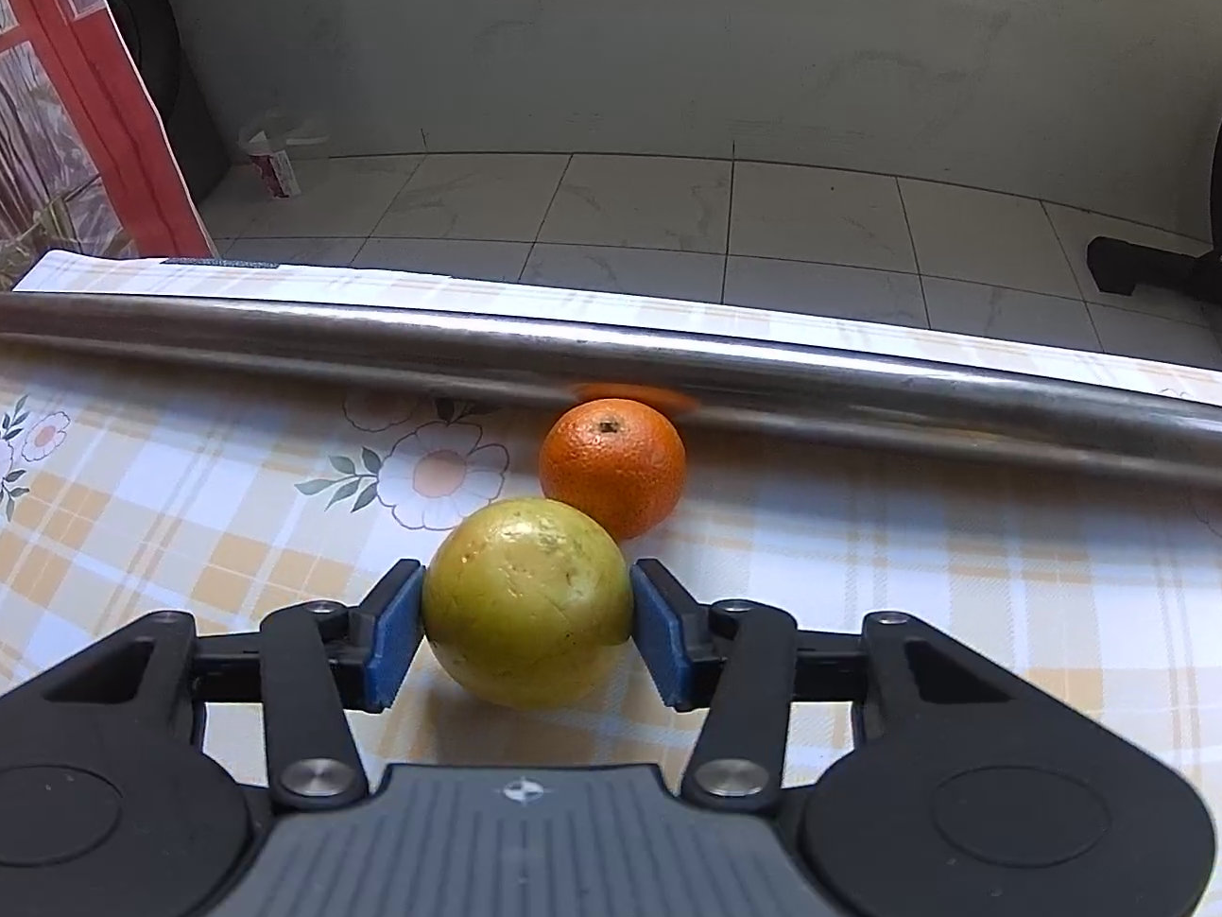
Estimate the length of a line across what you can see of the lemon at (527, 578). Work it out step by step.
True size ≈ 4.0 cm
Edges: (527, 498), (527, 707)
Size in the image = 707 - 498 = 209 px
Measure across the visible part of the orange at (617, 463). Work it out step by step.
True size ≈ 3.6 cm
Edges: (555, 424), (677, 500)
Size in the image = √((677 - 555)² + (500 - 424)²) = 144 px
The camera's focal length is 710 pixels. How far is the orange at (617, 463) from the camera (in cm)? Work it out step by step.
Distance = focal length × true size / size in the image = 710 × 3.6 / 144 = 17.8 cm
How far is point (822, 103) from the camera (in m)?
1.03
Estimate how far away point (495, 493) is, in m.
0.20
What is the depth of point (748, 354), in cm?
18.8
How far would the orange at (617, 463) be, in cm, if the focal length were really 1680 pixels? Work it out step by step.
Distance = focal length × true size / size in the image = 1680 × 3.6 / 144 = 42.0 cm
